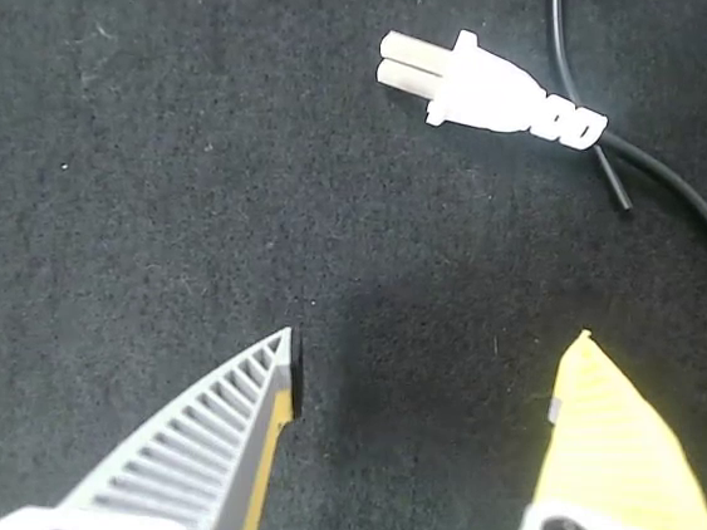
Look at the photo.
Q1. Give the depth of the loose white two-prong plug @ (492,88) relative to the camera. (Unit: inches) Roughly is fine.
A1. Maybe 5 in.

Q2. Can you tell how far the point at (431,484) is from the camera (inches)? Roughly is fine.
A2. Depth: 6 in.

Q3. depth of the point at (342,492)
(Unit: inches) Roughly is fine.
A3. I'd say 6 in.

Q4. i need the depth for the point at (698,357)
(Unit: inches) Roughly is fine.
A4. The point at (698,357) sits about 6 in away.

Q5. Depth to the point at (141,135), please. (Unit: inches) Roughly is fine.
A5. Roughly 6 in.

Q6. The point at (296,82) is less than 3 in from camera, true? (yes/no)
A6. No.

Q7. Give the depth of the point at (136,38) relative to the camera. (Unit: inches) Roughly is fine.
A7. Estimated at 6 in.

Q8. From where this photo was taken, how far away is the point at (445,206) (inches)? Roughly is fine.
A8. Roughly 6 in.

